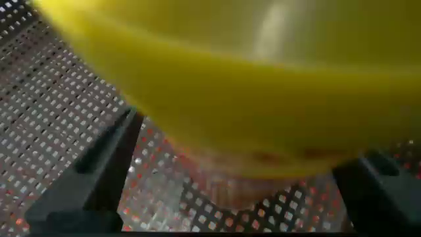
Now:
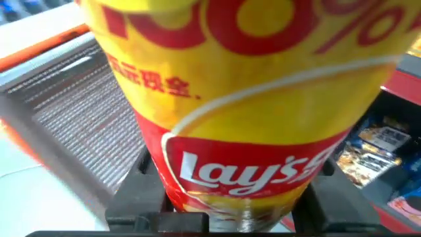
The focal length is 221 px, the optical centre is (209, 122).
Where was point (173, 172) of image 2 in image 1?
moved
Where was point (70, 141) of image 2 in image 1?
out of view
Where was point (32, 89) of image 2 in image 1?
out of view
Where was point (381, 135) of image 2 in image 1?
out of view
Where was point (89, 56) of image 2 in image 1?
out of view
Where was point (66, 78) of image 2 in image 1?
out of view
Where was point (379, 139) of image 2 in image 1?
out of view
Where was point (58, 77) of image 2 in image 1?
out of view
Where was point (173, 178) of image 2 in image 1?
moved
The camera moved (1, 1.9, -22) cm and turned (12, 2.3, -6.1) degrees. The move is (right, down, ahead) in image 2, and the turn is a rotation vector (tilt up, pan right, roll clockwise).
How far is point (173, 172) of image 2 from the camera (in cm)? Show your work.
In image 1: it moved, so can't triangulate
Depth ≈ 6.7 cm
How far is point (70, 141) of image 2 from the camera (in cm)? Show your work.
In image 1: out of view, so can't triangulate
Depth ≈ 44.5 cm
